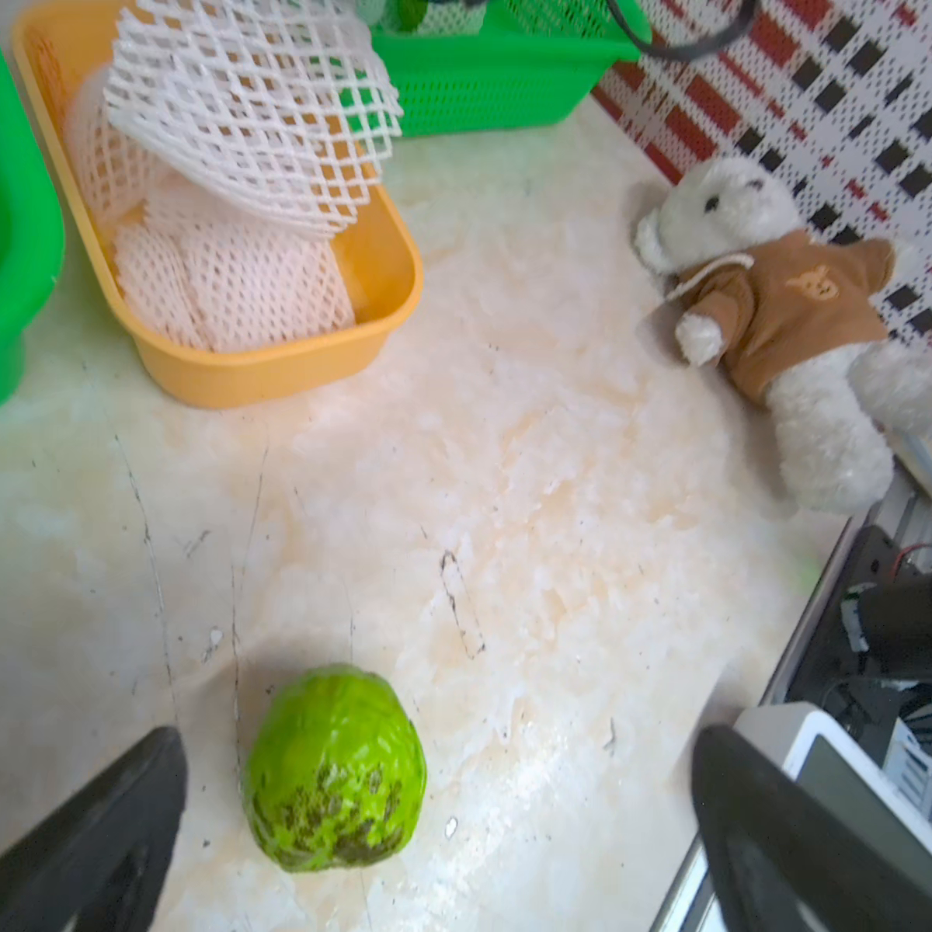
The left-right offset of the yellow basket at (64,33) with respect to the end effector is 0.211 meters left.
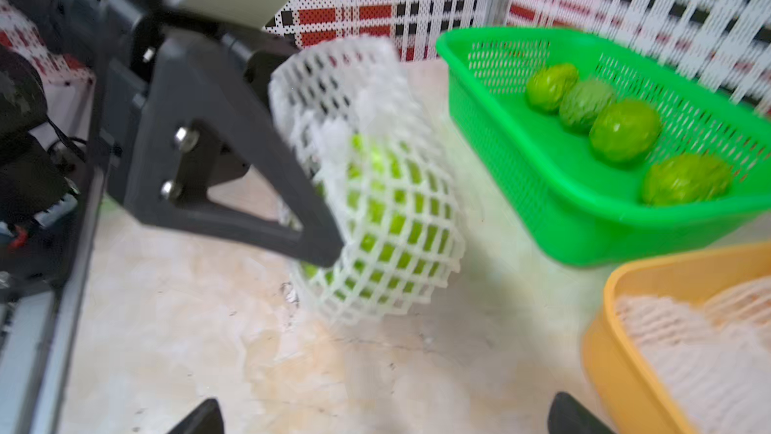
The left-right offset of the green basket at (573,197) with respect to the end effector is 0.138 meters right.
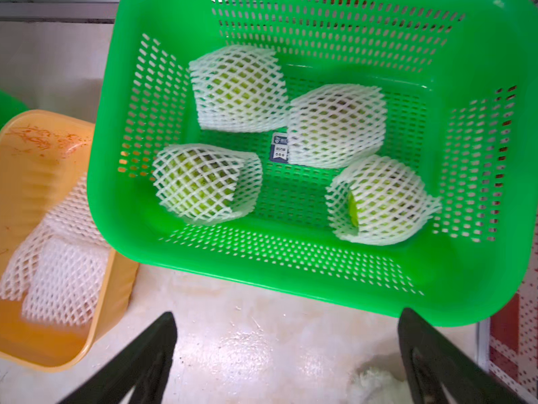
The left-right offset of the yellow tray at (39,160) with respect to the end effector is 0.307 meters left.
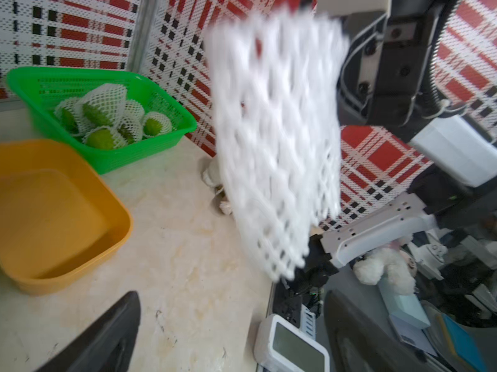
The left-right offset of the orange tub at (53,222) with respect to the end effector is 0.300 meters left.
